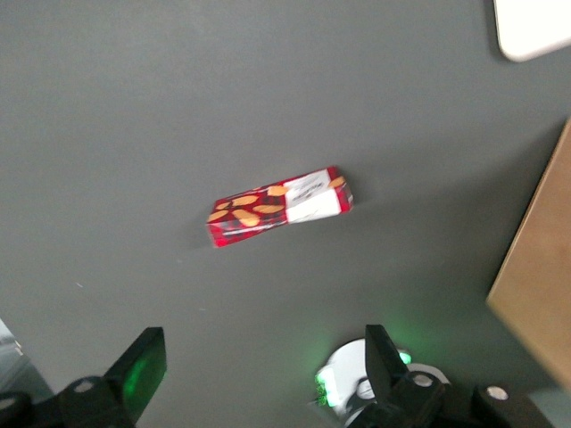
**quick q: the red cookie box near (x=278, y=206) farther from cam than the surface at (x=301, y=328)?**
no

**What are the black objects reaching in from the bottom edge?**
They look like the fingers of the gripper that the camera is mounted on.

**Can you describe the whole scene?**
A small red box with pictures of golden-brown food on it lies on a plain grey surface. Black gripper parts reach in from the bottom edge, with a green glow near them. A brown, flat-sided object sits at the right edge, and part of a white object shows in the top right corner.

**What's the range from the camera to the surface at (x=389, y=16)?**
494 millimetres

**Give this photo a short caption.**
Red snack box on a grey surface

**How far does the surface at (x=60, y=341) sit from the red cookie box near (x=278, y=206)?**
565 millimetres

